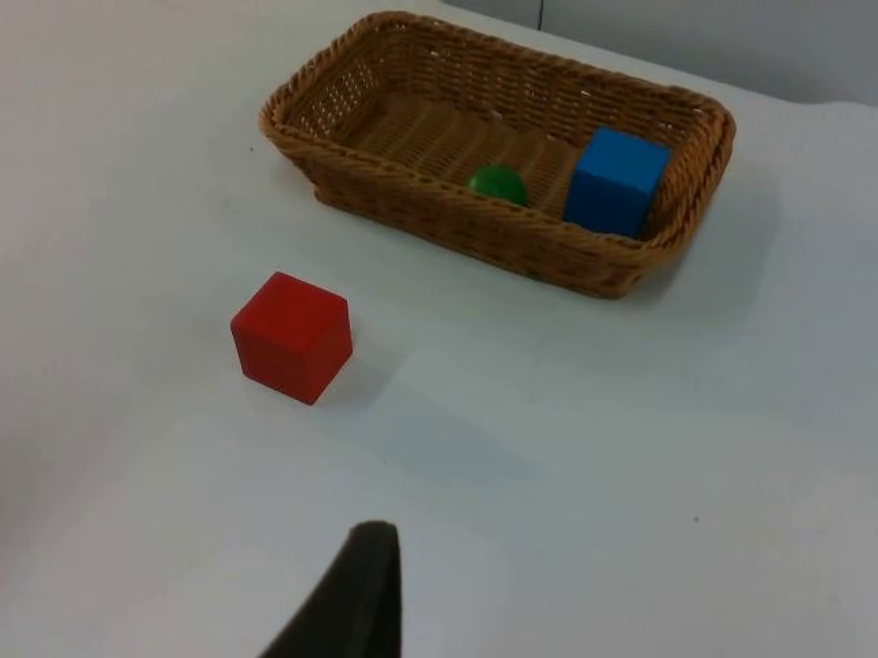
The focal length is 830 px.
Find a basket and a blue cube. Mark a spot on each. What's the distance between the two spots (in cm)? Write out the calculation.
Basket: at (454, 220), depth ≈ 53.8 cm
Blue cube: at (616, 178), depth ≈ 51.7 cm
Gap across the image ≈ 10.2 cm
Depth gap = 53.8 - 51.7 = 2.1 cm
Total distance = √(gap across the image² + depth gap²) = √(10.2² + 2.1²) = 10.4 cm
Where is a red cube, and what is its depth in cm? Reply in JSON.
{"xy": [291, 336], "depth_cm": 45.2}
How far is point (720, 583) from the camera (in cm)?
41.5
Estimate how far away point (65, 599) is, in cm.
40.6
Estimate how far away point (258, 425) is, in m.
0.47
